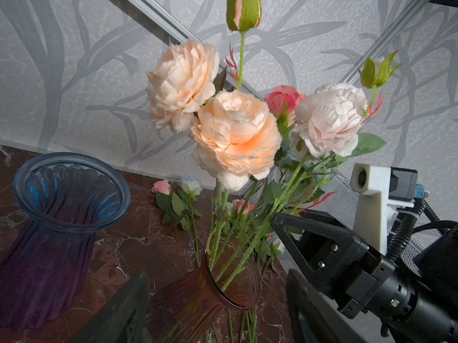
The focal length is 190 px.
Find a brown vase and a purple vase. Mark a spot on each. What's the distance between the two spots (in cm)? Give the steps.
Brown vase: pixel (185, 306), depth ≈ 27.3 cm
Purple vase: pixel (71, 191), depth ≈ 23.1 cm
Offset across the image ≈ 20.5 cm
Depth offset = 27.3 − 23.1 = 4.2 cm
Distance = √(offset across the image² + depth offset²) = √(20.5² + 4.2²) = 20.9 cm
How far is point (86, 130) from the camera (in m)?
0.51
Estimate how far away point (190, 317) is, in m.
0.27
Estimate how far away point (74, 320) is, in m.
0.29
